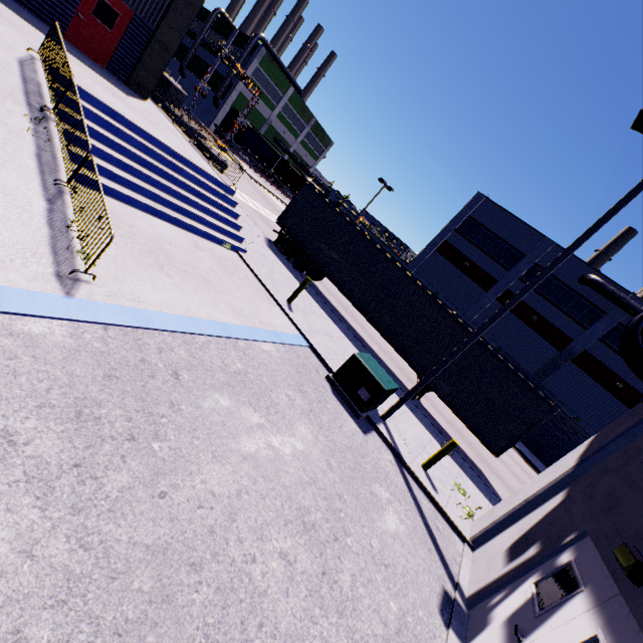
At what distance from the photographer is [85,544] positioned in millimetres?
2828

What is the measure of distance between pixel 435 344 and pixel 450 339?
618 millimetres

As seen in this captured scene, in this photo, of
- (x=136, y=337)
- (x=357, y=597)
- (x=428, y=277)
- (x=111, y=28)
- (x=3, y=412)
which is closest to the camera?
(x=3, y=412)

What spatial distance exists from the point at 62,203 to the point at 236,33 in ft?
218

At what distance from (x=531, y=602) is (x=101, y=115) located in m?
14.0

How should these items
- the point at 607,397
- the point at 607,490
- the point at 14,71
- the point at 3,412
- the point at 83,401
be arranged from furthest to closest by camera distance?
the point at 607,397 → the point at 14,71 → the point at 607,490 → the point at 83,401 → the point at 3,412

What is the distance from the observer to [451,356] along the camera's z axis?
8820mm

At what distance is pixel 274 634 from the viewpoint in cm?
333

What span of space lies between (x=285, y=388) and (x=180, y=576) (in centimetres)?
430

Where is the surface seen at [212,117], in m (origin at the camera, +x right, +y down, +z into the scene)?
(-18.12, -33.98, 53.44)

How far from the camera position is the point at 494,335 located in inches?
1218

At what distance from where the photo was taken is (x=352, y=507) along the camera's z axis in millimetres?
5738

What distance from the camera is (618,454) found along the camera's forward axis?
21.1 ft

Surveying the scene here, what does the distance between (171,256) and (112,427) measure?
543 cm

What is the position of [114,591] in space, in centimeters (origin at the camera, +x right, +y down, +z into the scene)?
(-176, 229, 272)

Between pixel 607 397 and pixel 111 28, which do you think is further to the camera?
pixel 607 397

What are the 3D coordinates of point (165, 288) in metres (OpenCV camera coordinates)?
(-3.31, -0.69, 6.82)

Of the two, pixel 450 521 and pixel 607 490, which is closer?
pixel 607 490

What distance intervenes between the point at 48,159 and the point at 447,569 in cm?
1110

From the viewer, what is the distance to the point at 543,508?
6.77 metres

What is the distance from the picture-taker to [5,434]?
9.91 feet

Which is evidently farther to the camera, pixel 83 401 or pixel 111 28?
pixel 111 28

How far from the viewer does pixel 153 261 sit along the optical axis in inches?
289
